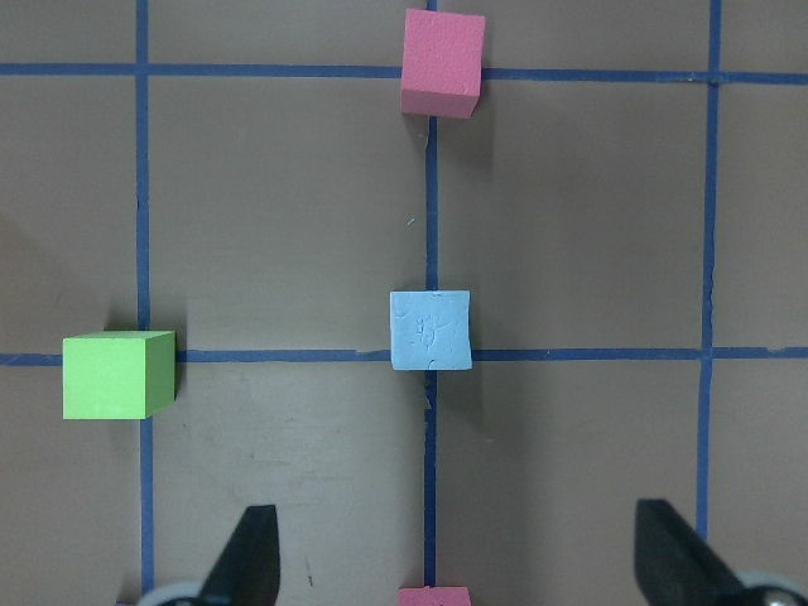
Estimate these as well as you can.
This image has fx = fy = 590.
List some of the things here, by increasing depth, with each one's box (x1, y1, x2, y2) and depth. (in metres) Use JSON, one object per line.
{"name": "green cube", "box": [63, 331, 175, 419], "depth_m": 0.430}
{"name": "pink cube", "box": [401, 9, 485, 119], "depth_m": 0.437}
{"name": "light blue cube", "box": [390, 290, 472, 370], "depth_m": 0.442}

